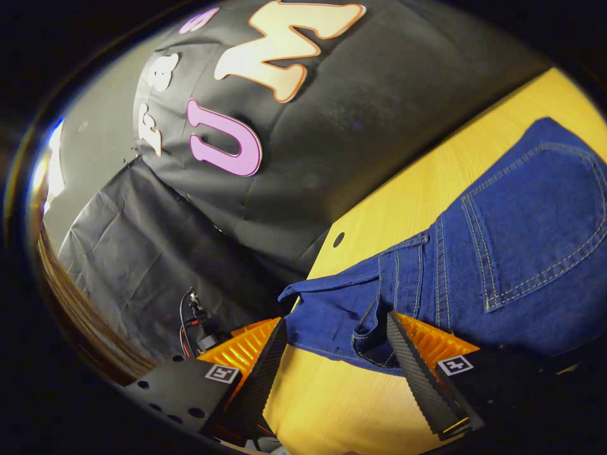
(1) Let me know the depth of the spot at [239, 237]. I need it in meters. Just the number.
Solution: 0.867
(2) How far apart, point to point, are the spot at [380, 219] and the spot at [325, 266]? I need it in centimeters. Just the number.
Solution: 21.9
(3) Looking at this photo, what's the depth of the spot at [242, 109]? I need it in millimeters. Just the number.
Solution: 429
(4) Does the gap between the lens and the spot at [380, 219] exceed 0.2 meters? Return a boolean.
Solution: True
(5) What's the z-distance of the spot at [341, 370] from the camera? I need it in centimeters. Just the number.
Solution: 20.2
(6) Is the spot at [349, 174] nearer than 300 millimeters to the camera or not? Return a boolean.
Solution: False
